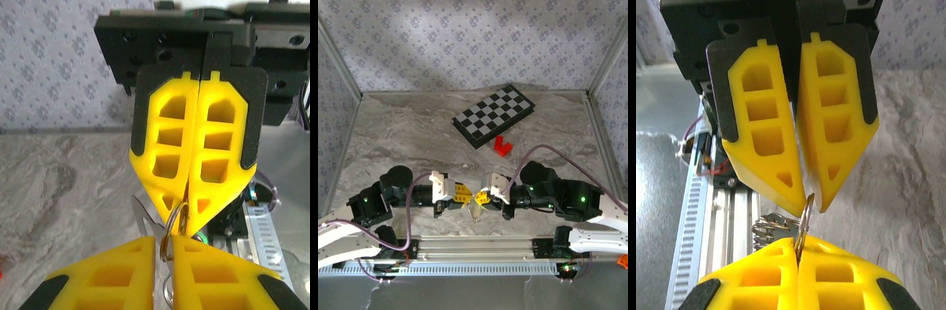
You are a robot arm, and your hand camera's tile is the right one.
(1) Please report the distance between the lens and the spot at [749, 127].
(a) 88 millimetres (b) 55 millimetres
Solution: a
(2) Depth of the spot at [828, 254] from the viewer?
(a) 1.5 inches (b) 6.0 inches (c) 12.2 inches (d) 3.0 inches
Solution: d
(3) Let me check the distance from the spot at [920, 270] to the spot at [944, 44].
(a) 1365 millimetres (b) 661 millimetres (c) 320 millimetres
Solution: b
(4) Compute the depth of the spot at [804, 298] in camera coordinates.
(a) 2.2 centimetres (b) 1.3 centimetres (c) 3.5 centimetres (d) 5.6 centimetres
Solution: d
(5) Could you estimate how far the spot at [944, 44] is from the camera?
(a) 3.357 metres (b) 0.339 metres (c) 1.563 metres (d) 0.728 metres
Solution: d
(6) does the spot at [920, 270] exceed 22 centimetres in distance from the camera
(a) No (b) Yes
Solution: b
